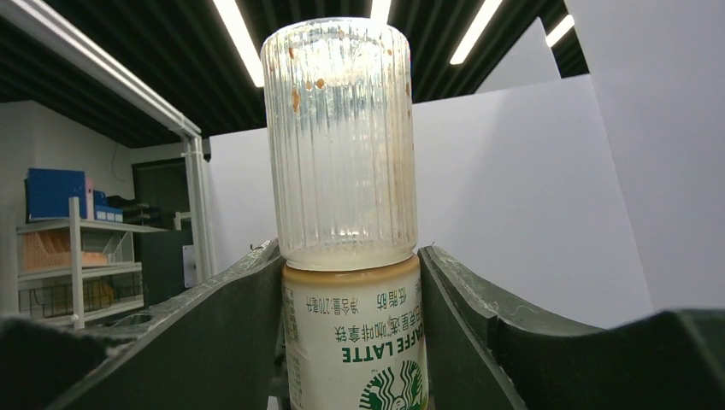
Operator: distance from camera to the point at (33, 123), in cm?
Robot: Approximately 268.7 cm.
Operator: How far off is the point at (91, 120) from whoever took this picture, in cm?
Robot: That's 323.9 cm.
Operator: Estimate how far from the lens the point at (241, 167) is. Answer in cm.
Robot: Around 90.1 cm.
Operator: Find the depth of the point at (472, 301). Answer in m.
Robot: Depth: 0.085 m.
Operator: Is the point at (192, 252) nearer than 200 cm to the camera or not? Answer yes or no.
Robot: Yes.
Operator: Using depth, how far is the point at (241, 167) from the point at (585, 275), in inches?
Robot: 34.3 in
